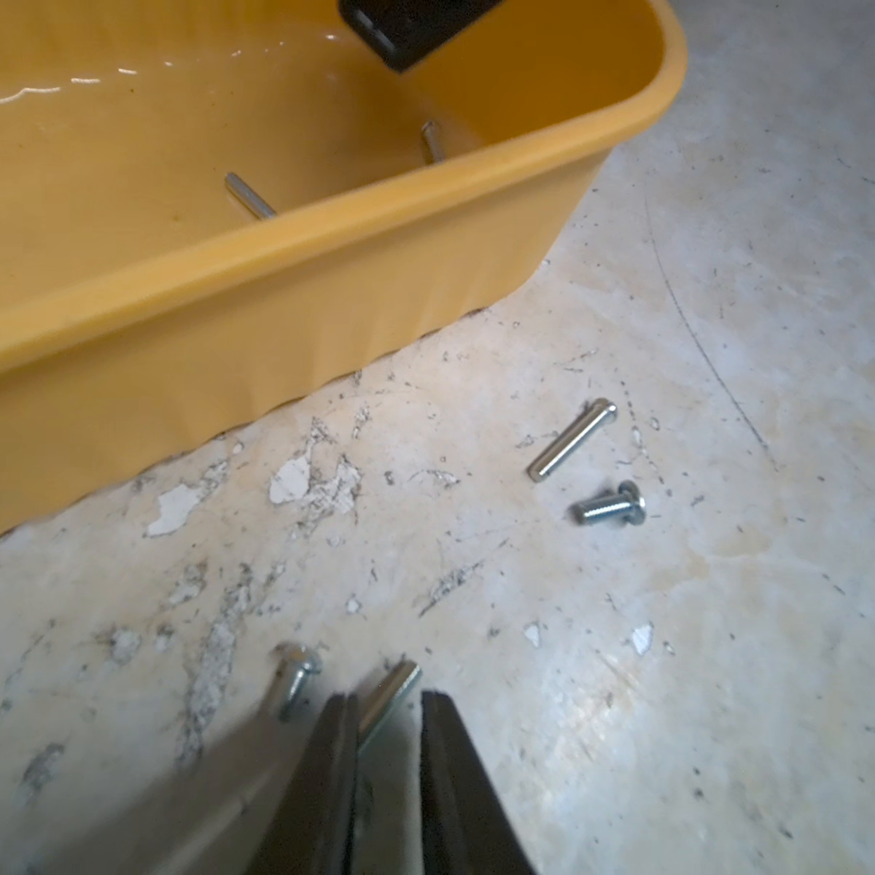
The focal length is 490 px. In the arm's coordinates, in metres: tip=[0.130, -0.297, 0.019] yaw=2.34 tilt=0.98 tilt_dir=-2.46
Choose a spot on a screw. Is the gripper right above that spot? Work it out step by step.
Screw: at (620, 505)
Going straight down, the gripper lands at: (391, 715)
Gap right in the image ≈ 0.064 m
Gap up in the image ≈ 0.047 m
Image right, in the arm's axes = (cos(yaw), sin(yaw)) = (cos(2.34), sin(2.34)) = (-0.696, 0.718)
Image up, in the arm's axes = (-sin(yaw), cos(yaw)) = (-0.718, -0.696)
Move = gap right · image right + gap up · image up = 0.064 · (-0.696, 0.718) + 0.047 · (-0.718, -0.696) = (-0.078, 0.013) m
New position = tip + move = (0.130, -0.297) + (-0.078, 0.013) = (0.052, -0.284) m
Distance to move = √((-0.078)² + 0.013²) = 0.079 m
Lined up (within 0.02 m)? 0.079 ≥ 0.02, so no
